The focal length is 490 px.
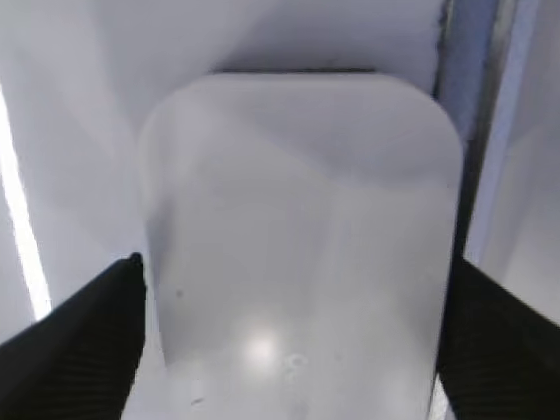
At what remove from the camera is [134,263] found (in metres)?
0.11

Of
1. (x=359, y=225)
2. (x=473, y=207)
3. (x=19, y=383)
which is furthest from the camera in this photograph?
(x=473, y=207)

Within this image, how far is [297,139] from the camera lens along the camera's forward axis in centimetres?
8.7

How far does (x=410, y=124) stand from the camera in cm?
8.6

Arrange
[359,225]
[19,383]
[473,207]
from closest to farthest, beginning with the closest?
[19,383] < [359,225] < [473,207]

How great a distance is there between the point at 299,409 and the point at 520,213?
0.231 ft

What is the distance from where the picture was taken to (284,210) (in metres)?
0.09

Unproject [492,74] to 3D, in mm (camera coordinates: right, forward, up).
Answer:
(45, 102, 29)

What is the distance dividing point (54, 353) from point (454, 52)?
0.09 metres

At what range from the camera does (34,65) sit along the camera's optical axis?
4.13 inches

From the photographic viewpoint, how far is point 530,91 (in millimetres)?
105

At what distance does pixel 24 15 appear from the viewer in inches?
3.92

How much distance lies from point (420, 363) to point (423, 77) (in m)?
0.06

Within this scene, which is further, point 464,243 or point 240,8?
point 464,243

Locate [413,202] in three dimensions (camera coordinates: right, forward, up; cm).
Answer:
(2.5, 9.1, 0.1)

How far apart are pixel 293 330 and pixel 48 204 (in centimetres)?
6.8

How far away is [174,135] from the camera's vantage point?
8.8 centimetres

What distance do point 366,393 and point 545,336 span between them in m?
0.04

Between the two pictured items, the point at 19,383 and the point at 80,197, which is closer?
the point at 19,383

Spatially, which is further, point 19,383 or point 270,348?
point 270,348

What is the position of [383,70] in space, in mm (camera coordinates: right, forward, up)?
(22, 102, 30)

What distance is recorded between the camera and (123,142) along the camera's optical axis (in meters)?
0.11
